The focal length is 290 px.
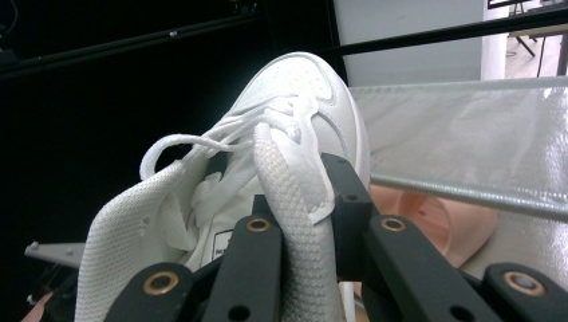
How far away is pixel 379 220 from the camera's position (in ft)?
0.244

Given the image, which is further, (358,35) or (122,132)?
(358,35)

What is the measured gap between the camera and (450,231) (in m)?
0.341

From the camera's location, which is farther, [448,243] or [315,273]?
[448,243]

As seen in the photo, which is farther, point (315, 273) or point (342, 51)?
point (342, 51)

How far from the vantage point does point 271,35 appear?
4.721 feet

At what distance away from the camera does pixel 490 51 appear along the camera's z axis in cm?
151.9

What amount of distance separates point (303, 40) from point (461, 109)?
1.254 m

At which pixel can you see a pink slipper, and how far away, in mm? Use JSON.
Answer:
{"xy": [429, 222], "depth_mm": 411}

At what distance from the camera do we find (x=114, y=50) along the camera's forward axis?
3.364 ft

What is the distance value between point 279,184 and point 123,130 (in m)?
1.184

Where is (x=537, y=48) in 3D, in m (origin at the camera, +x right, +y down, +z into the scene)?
(2.494, -1.088, 2.834)

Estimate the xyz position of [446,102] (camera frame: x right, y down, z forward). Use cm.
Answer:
(20.1, -7.1, 35.6)

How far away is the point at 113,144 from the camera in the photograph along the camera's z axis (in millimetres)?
1078

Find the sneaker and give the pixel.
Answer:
(302, 86)

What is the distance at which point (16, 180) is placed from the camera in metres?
0.918

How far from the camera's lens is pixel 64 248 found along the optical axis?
0.947 feet

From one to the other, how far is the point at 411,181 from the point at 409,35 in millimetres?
1018

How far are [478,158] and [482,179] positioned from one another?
3.4 cm
